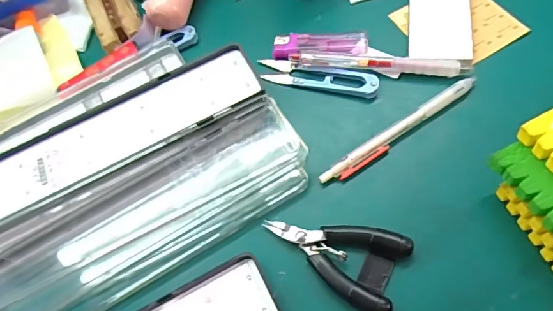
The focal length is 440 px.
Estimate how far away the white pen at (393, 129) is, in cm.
32.7
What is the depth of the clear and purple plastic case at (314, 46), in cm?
37.2
